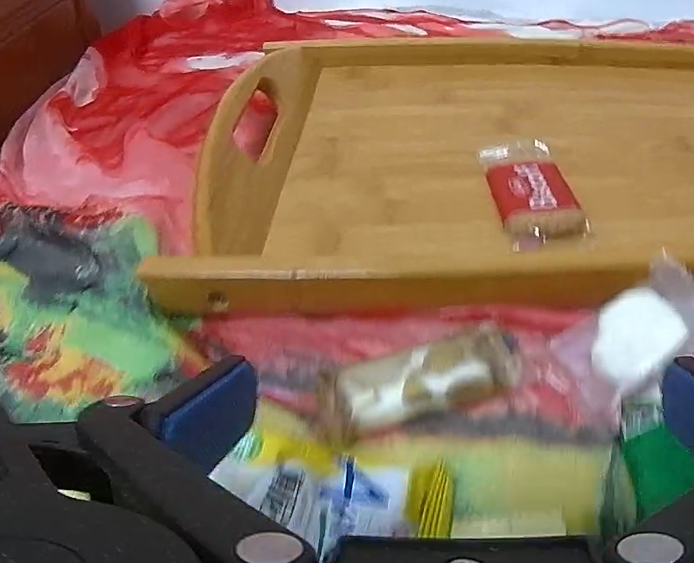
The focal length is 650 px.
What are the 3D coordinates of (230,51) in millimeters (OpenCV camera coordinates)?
(-104, -192, 523)

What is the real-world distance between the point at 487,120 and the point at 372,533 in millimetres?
254

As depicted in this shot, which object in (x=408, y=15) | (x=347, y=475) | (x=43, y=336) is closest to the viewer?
(x=347, y=475)

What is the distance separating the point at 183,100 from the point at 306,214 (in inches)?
7.55

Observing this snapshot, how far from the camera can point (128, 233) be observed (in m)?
0.286

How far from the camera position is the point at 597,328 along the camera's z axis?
0.214m

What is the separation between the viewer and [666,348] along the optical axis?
19.4 centimetres

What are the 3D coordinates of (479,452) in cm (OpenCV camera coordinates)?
(4.1, 5.6, 20.3)

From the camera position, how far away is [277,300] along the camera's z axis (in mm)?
245

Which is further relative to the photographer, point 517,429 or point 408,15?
point 408,15

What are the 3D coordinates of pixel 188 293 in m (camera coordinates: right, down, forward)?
(-0.062, 0.005, 0.247)

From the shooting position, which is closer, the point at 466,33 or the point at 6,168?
the point at 6,168

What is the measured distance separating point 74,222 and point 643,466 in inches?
10.56

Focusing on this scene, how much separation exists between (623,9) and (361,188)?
0.505 metres

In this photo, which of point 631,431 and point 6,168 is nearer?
point 631,431

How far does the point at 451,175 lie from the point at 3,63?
38.1 centimetres

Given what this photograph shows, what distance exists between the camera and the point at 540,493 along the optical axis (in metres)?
0.188

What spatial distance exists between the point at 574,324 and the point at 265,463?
12.1cm

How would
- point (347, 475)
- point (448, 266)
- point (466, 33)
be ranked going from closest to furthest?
point (347, 475) → point (448, 266) → point (466, 33)

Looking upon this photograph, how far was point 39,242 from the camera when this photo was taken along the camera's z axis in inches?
12.22

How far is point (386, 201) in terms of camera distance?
0.300 m

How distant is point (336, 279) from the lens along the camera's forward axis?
0.772ft

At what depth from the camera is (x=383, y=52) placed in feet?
1.396
